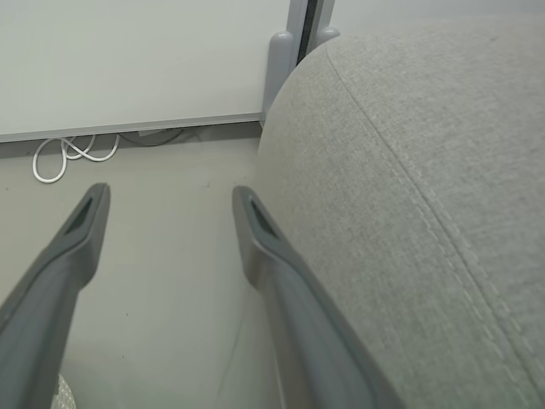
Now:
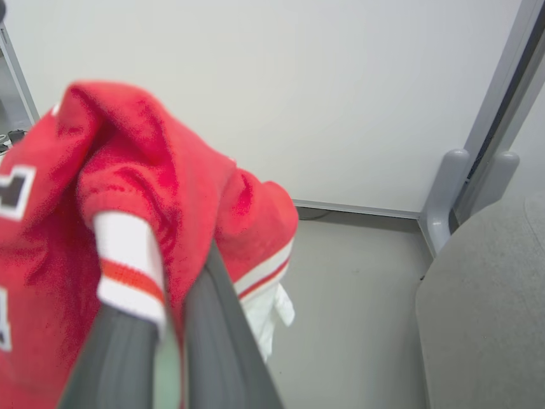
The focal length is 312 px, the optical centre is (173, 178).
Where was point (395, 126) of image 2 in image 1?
[216, 11]
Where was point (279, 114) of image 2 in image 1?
[86, 13]
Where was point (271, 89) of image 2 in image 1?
out of view
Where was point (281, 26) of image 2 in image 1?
out of view
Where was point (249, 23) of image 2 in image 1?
out of view
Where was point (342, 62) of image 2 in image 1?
out of view
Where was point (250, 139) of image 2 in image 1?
[64, 53]
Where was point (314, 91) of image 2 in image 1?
out of view
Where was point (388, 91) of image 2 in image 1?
out of view
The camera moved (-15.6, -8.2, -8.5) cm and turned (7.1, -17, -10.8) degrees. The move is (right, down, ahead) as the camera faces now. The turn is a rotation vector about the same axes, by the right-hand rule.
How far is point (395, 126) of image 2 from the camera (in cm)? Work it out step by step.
Same point in image 1: (216, 11)
Lens distortion: too large to triangulate
Estimated depth ≈ 57.3 cm
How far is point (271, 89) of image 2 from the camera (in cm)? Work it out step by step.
Same point in image 1: out of view, so can't triangulate
Estimated depth ≈ 60.9 cm
